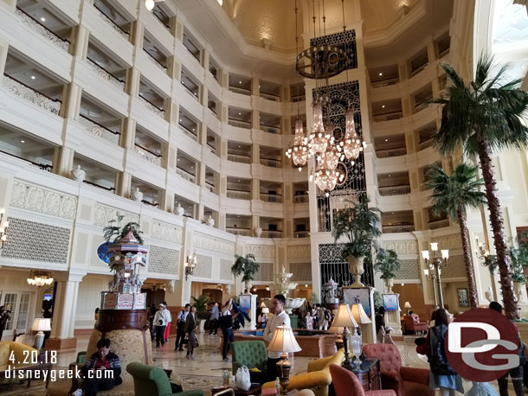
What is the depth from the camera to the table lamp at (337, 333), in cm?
517.6
